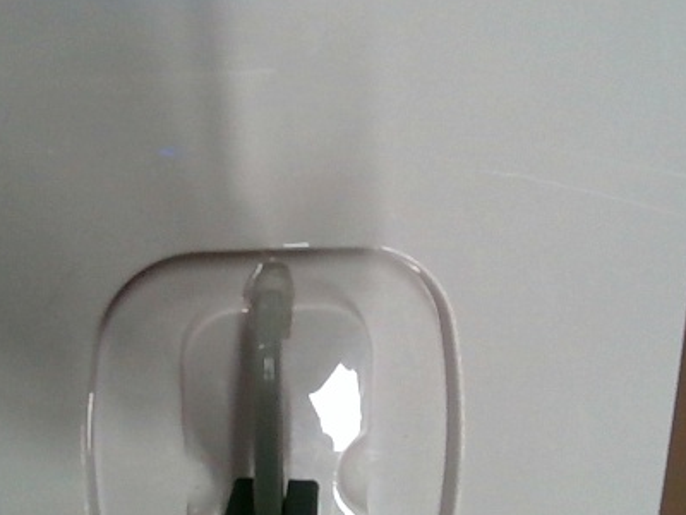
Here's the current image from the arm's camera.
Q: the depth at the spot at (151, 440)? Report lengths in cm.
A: roughly 16.6 centimetres
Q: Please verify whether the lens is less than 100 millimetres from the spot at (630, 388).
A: no
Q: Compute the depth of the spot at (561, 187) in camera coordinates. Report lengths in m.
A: roughly 0.173 metres
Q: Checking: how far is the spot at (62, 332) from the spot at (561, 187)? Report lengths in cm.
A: roughly 12.9 centimetres
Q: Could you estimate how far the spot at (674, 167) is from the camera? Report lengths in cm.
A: roughly 18.2 centimetres
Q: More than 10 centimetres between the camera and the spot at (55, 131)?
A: yes
